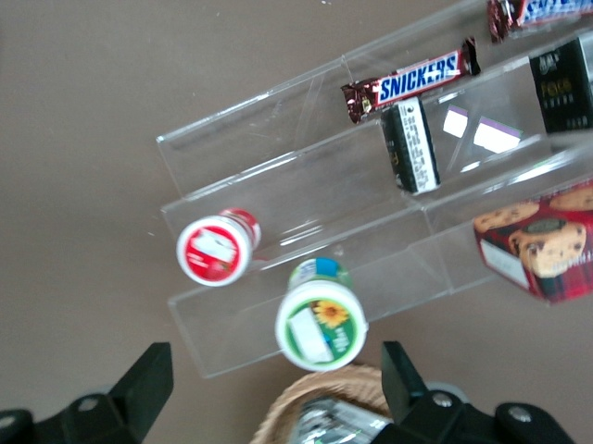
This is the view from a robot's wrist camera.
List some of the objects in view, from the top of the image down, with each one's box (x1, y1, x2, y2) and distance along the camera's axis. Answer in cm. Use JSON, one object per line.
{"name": "clear acrylic tiered shelf", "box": [158, 0, 593, 376], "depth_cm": 43.0}
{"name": "black box", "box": [530, 31, 593, 133], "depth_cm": 28.3}
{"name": "Snickers bar", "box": [342, 39, 480, 123], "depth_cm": 37.8}
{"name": "Snickers bar", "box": [381, 97, 440, 194], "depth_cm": 28.5}
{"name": "red cookie box", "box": [473, 179, 593, 302], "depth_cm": 20.6}
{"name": "white and red container", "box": [176, 208, 261, 287], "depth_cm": 27.7}
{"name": "white sunflower lid container", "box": [275, 258, 368, 371], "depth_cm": 21.7}
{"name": "wicker basket", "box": [250, 365, 390, 444], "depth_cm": 44.9}
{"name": "silver foil packet", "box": [289, 397, 391, 444], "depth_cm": 39.3}

